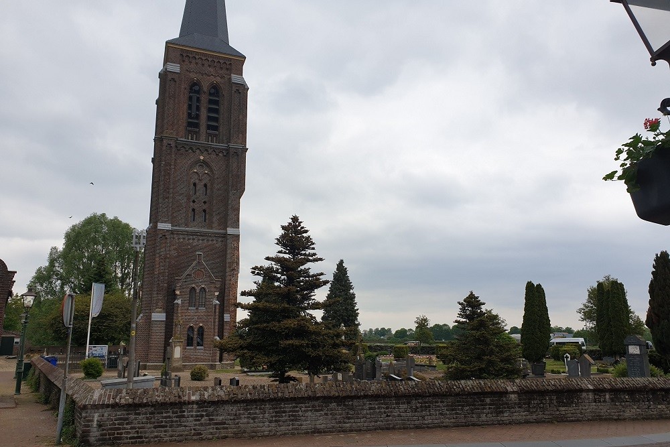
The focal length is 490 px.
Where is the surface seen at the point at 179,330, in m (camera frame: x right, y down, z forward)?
(-12.15, 8.36, 38.47)

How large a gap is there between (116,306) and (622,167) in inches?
2041

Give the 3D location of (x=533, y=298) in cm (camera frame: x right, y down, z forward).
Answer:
(1560, 589, 3875)

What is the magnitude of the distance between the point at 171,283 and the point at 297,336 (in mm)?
27495

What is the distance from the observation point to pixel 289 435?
1035cm

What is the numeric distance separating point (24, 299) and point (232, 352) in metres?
9.08

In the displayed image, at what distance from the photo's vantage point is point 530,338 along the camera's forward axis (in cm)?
3747

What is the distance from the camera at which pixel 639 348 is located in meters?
20.8

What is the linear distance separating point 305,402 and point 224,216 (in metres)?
36.3

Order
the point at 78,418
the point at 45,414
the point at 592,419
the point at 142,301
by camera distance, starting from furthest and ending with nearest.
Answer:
the point at 142,301, the point at 45,414, the point at 592,419, the point at 78,418

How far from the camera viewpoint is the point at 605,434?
10742mm

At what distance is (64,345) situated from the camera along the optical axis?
158 ft

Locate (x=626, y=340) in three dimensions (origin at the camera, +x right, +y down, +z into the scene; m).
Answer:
(12.69, 5.08, 21.50)

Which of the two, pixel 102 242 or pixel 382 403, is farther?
pixel 102 242

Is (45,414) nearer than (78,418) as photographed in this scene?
No

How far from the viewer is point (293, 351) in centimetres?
1753

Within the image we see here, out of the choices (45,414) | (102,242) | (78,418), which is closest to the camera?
(78,418)

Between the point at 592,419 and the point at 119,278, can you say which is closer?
the point at 592,419

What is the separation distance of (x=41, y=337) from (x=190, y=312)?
24.2 meters

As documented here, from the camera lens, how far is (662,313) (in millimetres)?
26594

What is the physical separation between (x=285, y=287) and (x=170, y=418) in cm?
887

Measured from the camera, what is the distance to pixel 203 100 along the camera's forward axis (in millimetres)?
47250

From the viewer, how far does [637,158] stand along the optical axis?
2475 millimetres
